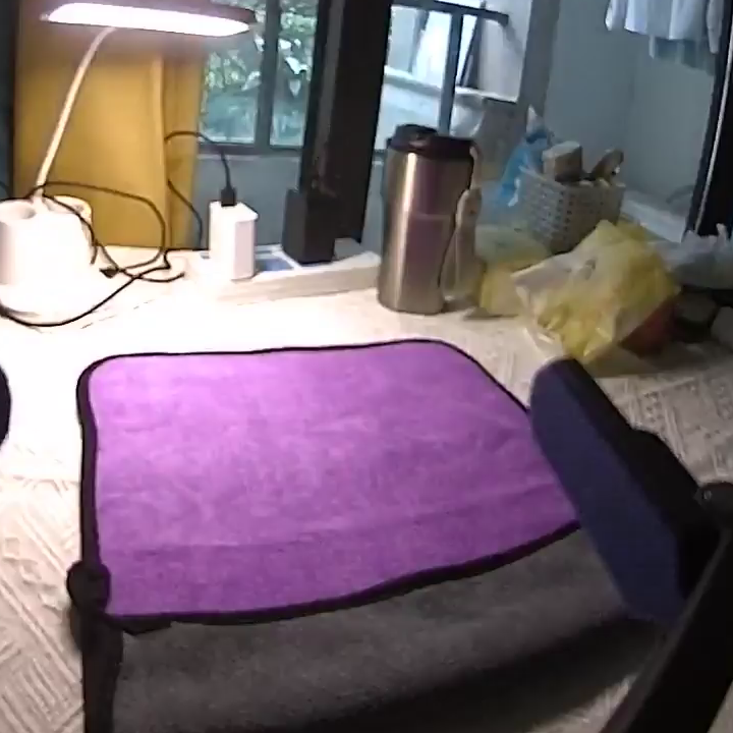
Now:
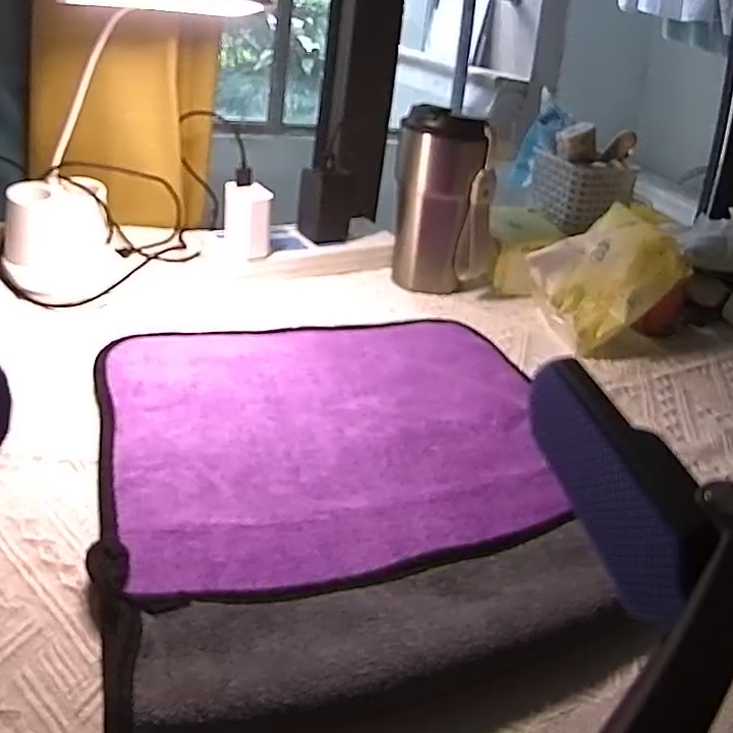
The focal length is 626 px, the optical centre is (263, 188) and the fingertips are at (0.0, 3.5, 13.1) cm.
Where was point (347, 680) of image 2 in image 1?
[330, 703]
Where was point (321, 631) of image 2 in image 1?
[302, 653]
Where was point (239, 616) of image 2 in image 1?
[220, 638]
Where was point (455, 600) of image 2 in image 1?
[440, 621]
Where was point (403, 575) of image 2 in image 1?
[387, 596]
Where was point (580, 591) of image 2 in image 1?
[566, 612]
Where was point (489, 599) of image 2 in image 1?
[474, 620]
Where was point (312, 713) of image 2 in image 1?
out of view
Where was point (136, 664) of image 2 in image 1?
[117, 685]
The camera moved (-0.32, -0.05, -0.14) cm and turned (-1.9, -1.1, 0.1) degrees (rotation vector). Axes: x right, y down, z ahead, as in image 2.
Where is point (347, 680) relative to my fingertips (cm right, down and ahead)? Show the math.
Same point in image 1: (330, 703)
Lens distortion: too large to triangulate
Depth by eye: about 17.9 cm
Right of the camera: about 3.1 cm
Down from the camera: about 18.5 cm
Offset = (right, down, depth) - fingertips = (3.1, 18.5, 17.9) - (0.0, 3.5, 13.1) = (3.1, 15.0, 4.8) cm
Between the fingers? no
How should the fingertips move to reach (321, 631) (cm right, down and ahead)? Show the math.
Same point in image 1: (302, 653)
Lens distortion: too large to triangulate
Depth by eye: about 20.8 cm
Right of the camera: about 2.3 cm
Down from the camera: about 18.1 cm
Offset = (right, down, depth) - fingertips = (2.3, 18.1, 20.8) - (0.0, 3.5, 13.1) = (2.3, 14.6, 7.7) cm
Between the fingers? no
